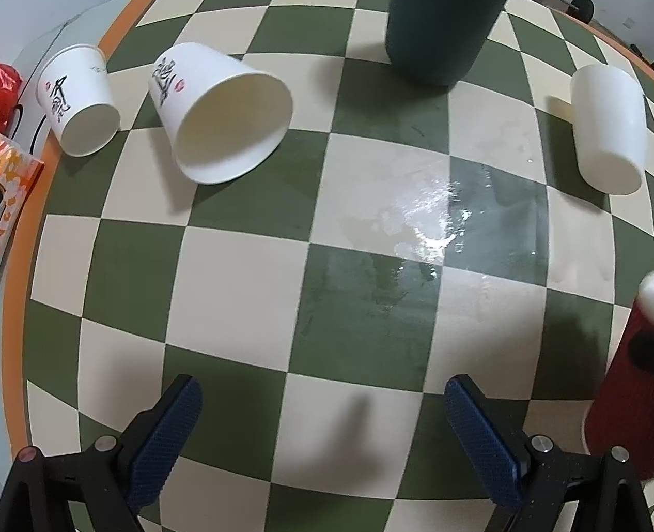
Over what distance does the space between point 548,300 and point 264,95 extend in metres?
0.222

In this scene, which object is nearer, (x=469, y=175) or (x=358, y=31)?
(x=469, y=175)

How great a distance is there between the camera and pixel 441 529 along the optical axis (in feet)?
0.502

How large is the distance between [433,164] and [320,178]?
0.245 ft

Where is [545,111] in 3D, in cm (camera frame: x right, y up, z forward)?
(18.7, 13.6, 20.0)

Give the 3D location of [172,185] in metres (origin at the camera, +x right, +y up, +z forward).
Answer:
(-0.106, 0.057, 0.195)

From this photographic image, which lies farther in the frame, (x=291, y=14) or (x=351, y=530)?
(x=291, y=14)

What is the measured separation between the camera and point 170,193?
7.63 inches

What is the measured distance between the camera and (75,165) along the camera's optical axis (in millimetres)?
203

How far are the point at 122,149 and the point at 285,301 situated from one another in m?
0.181

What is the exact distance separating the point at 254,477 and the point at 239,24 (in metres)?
0.361

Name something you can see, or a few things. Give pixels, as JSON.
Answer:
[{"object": "dark green cup", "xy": [448, 12]}]

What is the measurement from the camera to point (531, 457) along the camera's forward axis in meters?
0.060

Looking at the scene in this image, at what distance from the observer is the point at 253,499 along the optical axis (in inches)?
6.33

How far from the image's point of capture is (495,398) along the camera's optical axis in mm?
168

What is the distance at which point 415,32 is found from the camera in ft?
0.493

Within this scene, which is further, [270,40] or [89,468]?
[270,40]

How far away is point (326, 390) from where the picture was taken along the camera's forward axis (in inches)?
6.78
